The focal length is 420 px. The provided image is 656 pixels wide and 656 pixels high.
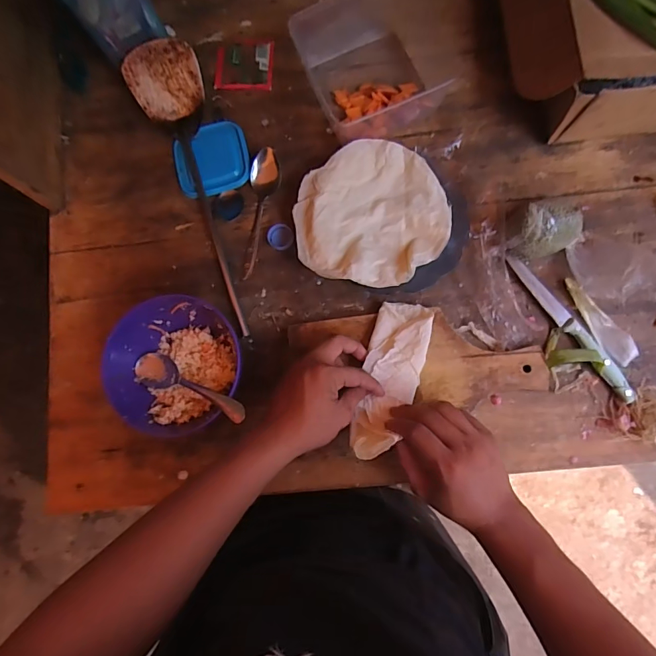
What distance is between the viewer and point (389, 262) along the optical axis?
52.0 cm

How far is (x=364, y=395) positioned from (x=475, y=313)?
0.173m

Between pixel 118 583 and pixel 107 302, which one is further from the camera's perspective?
pixel 107 302

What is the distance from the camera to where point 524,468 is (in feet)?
1.620

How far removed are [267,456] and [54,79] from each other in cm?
57.2

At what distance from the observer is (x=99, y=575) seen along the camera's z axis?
0.947 ft

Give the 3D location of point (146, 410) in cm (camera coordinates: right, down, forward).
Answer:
(-20.7, 9.4, 48.5)

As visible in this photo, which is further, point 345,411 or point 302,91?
point 302,91

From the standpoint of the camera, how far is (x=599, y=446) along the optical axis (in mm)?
485

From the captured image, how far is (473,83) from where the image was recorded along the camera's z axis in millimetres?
557

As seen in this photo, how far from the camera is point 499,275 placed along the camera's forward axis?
0.496m

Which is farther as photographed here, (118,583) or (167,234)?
(167,234)

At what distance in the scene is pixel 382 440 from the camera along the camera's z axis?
438mm

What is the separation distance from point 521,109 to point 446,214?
0.606 ft

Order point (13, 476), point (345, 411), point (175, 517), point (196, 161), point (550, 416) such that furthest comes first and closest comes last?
point (13, 476), point (196, 161), point (550, 416), point (345, 411), point (175, 517)

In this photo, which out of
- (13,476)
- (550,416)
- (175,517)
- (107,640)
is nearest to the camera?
(107,640)

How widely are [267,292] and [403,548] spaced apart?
1.090 ft

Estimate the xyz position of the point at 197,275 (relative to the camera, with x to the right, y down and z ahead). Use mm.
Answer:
(-170, -68, 551)

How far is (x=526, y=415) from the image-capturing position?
1.642 feet

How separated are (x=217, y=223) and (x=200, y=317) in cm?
13.0

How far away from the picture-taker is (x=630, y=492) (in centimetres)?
118.7

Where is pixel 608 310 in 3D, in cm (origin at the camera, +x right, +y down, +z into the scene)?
(33.7, -2.1, 50.9)

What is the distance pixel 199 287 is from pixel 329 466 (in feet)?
0.914
